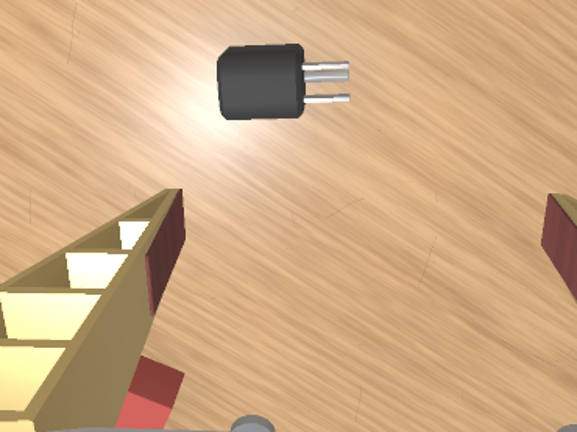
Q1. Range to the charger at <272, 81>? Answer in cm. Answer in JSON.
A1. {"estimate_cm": 23.5}

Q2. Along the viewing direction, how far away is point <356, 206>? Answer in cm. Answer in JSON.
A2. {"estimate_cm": 28.7}

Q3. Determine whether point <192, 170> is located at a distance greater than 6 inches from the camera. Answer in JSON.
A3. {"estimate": true}

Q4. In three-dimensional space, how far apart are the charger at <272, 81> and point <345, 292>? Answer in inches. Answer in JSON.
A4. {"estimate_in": 4.5}

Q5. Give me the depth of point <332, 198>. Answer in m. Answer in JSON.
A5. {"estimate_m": 0.286}

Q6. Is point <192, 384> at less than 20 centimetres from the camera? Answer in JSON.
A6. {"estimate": false}

